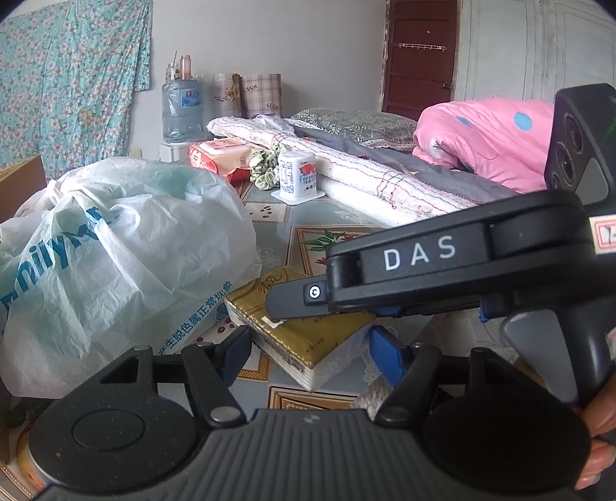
The gold tissue pack located at (x=308, y=339) has a depth from the camera of 13.0 centimeters.
The point at (x=486, y=279) has a depth from the camera of 5.9 centimeters.
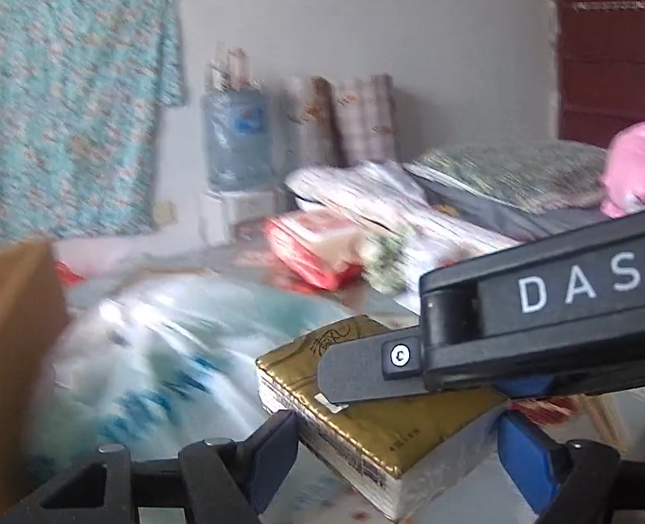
The gold tissue pack located at (x=393, y=427) has a depth from the camera of 12.3 centimeters.
The point at (x=297, y=469) has a depth from the camera of 21.6 centimeters.
